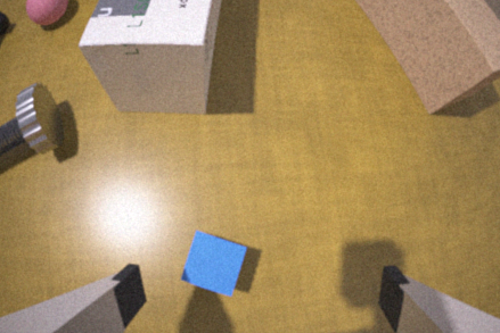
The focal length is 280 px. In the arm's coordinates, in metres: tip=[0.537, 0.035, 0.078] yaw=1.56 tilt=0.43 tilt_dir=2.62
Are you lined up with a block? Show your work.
Block: at (213, 264)
Spot straight below the gripper: (241, 271)
Error right in the picture ≈ -0.018 m
Error up in the picture ≈ 0.007 m
Picture right, in the arm's axes = (cos(yaw), sin(yaw)) = (cos(1.56), sin(1.56)) = (0.011, 1.000)
Picture up, in the arm's axes = (-sin(yaw), cos(yaw)) = (-1.000, 0.011)
Move = error right × picture right + error up × picture up = -0.018 × (0.011, 1.000) + 0.007 × (-1.000, 0.011) = (-0.007, -0.018) m
Target = tip + move = (0.537, 0.035) + (-0.007, -0.018) = (0.530, 0.017) m
Length of the move = √((-0.007)² + (-0.018)²) = 0.019 m
Lined up (within 0.02 m)? 0.019 < 0.02, so yes
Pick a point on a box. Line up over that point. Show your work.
Box: at (157, 28)
Spot straight below the gripper: (241, 271)
Error right in the picture ≈ -0.052 m
Error up in the picture ≈ 0.116 m
Picture right, in the arm's axes = (cos(yaw), sin(yaw)) = (cos(1.56), sin(1.56)) = (0.011, 1.000)
Picture up, in the arm's axes = (-sin(yaw), cos(yaw)) = (-1.000, 0.011)
Move = error right × picture right + error up × picture up = -0.052 × (0.011, 1.000) + 0.116 × (-1.000, 0.011) = (-0.117, -0.051) m
Target = tip + move = (0.537, 0.035) + (-0.117, -0.051) = (0.420, -0.016) m
Length of the move = √((-0.117)² + (-0.051)²) = 0.128 m
Lined up already (within 0.02 m)? 0.128 ≥ 0.02, so no
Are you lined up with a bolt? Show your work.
Bolt: at (32, 122)
Spot straight below the gripper: (241, 271)
Error right in the picture ≈ -0.138 m
Error up in the picture ≈ 0.080 m
Picture right, in the arm's axes = (cos(yaw), sin(yaw)) = (cos(1.56), sin(1.56)) = (0.011, 1.000)
Picture up, in the arm's axes = (-sin(yaw), cos(yaw)) = (-1.000, 0.011)
Move = error right × picture right + error up × picture up = -0.138 × (0.011, 1.000) + 0.080 × (-1.000, 0.011) = (-0.082, -0.137) m
Target = tip + move = (0.537, 0.035) + (-0.082, -0.137) = (0.455, -0.102) m
Length of the move = √((-0.082)² + (-0.137)²) = 0.160 m
Lined up (within 0.02 m)? 0.160 ≥ 0.02, so no
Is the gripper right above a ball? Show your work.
Ball: at (47, 2)
Spot straight below the gripper: (241, 271)
Error right in the picture ≈ -0.185 m
Error up in the picture ≈ 0.197 m
Picture right, in the arm's axes = (cos(yaw), sin(yaw)) = (cos(1.56), sin(1.56)) = (0.011, 1.000)
Picture up, in the arm's axes = (-sin(yaw), cos(yaw)) = (-1.000, 0.011)
Move = error right × picture right + error up × picture up = -0.185 × (0.011, 1.000) + 0.197 × (-1.000, 0.011) = (-0.199, -0.183) m
Target = tip + move = (0.537, 0.035) + (-0.199, -0.183) = (0.338, -0.148) m
Length of the move = √((-0.199)² + (-0.183)²) = 0.270 m
Lined up (within 0.02 m)? 0.270 ≥ 0.02, so no
